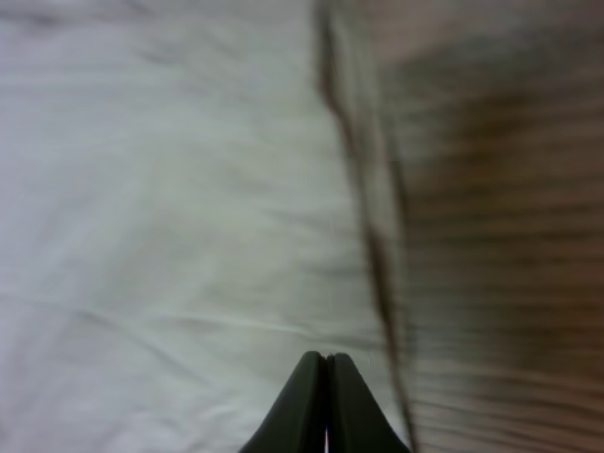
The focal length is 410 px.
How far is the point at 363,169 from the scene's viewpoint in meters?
0.15

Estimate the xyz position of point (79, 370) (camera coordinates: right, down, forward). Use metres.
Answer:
(-0.126, 0.082, 0.238)

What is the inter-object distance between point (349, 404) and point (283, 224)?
10.5 centimetres

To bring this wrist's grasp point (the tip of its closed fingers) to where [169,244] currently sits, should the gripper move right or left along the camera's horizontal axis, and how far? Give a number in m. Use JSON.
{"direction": "left", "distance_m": 0.065}

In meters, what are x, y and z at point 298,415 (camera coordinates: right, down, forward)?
(0.000, 0.030, 0.064)

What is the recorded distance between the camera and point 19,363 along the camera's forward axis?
255 millimetres

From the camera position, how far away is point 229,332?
0.632ft

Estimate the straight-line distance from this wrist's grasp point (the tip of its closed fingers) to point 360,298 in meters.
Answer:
0.07

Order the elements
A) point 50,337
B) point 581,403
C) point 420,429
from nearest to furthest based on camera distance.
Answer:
point 581,403 → point 420,429 → point 50,337

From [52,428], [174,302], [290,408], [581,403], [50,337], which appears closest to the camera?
[290,408]

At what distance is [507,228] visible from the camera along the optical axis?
0.14m

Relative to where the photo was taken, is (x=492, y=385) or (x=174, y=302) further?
(x=174, y=302)

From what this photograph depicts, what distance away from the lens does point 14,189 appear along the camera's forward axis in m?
0.21

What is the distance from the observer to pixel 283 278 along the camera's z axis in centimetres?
17.4

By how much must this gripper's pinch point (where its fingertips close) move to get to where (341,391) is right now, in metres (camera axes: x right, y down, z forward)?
(0.002, -0.005, -0.023)

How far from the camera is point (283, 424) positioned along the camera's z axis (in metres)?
0.06

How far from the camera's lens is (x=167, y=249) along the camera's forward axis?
191 mm

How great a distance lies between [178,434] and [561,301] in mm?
202

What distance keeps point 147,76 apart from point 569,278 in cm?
17.7

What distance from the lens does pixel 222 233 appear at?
0.584 ft

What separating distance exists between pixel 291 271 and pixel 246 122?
0.06 metres

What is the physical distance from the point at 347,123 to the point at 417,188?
0.03m

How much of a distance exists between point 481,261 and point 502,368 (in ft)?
0.15

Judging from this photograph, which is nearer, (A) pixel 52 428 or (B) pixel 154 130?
(B) pixel 154 130

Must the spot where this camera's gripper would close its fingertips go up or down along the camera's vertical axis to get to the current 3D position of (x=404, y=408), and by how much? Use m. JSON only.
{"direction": "down", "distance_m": 0.044}

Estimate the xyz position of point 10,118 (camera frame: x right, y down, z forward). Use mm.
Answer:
(-137, -51, 199)
